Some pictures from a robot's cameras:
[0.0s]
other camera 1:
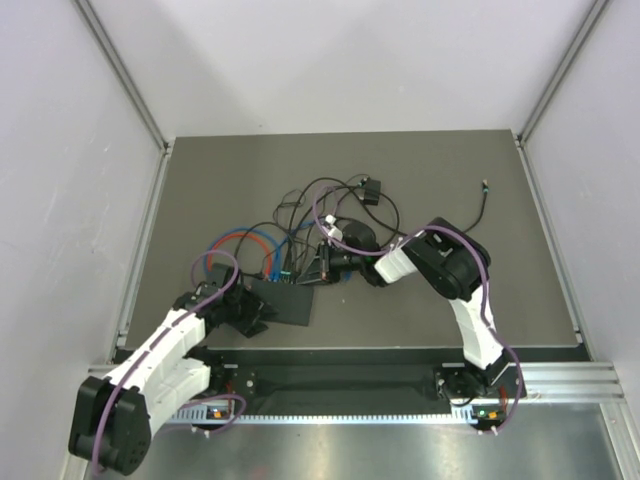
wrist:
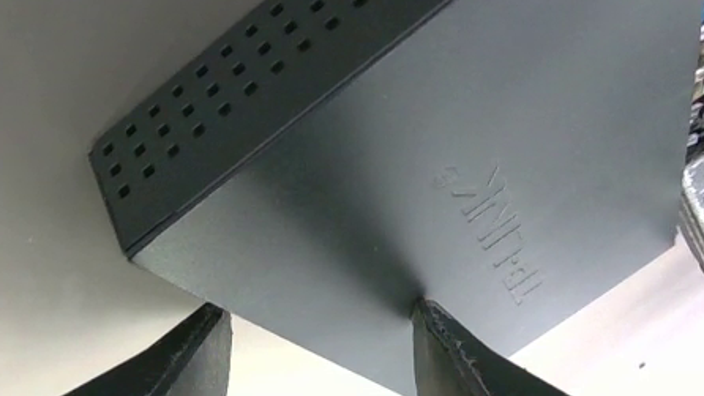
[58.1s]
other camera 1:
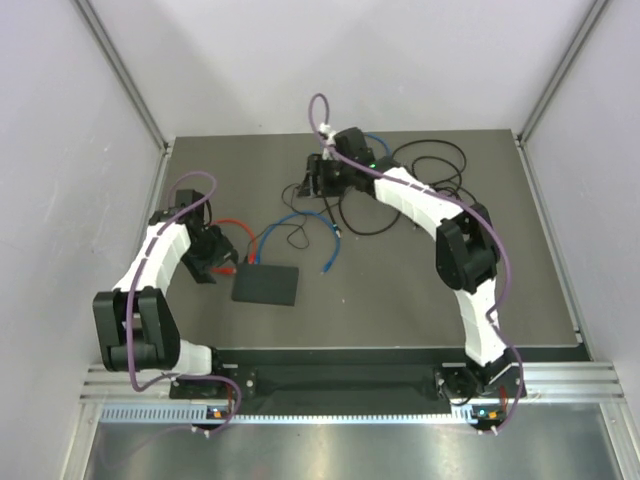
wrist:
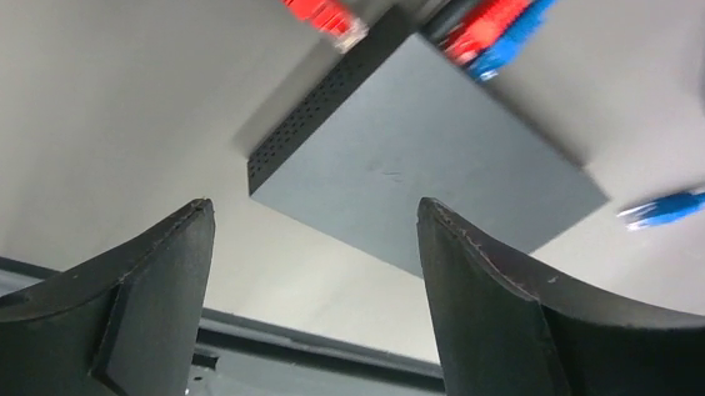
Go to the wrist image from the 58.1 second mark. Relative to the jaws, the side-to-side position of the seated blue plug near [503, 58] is 75 mm to the right.
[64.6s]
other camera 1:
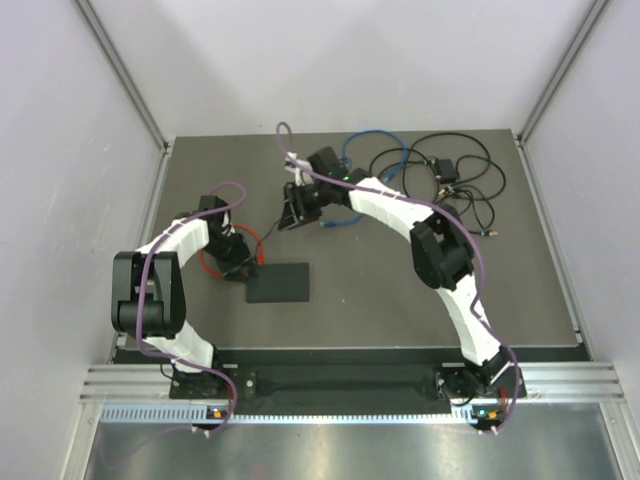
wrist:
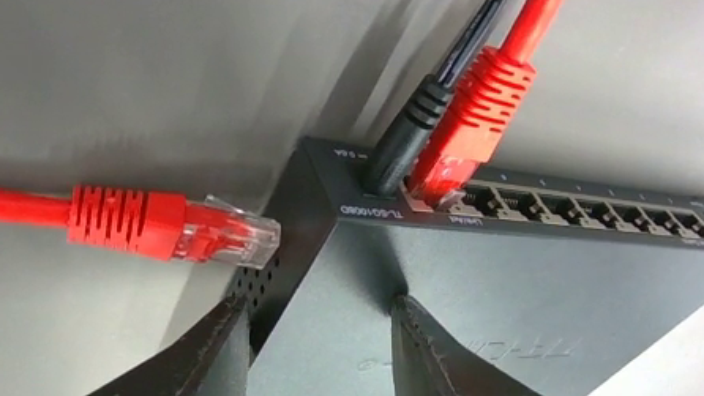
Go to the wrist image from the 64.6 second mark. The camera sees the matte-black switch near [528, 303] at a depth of 175 mm.
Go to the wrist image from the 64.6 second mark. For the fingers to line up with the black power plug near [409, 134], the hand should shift 18 mm to the right.
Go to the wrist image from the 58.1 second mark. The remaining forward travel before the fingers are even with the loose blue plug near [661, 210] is 82 mm.
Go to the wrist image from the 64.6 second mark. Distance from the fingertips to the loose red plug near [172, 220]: 43 mm.
